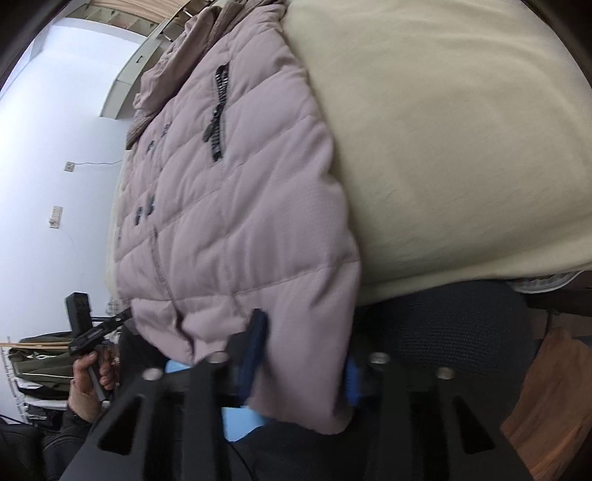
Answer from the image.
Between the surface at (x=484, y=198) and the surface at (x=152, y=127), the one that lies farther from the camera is the surface at (x=152, y=127).
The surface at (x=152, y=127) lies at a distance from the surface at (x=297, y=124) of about 346 mm.
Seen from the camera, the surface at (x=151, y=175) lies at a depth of 236 mm.
